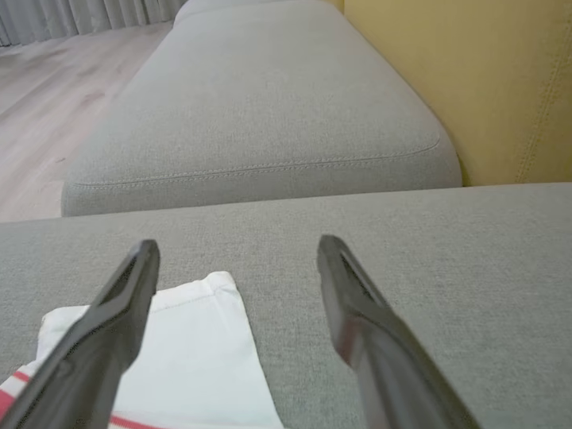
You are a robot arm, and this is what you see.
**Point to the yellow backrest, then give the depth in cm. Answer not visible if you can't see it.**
[518, 46], 44.8cm

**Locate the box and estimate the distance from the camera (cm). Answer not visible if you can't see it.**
not visible

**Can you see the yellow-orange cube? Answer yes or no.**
no

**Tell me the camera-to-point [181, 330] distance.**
23.6cm

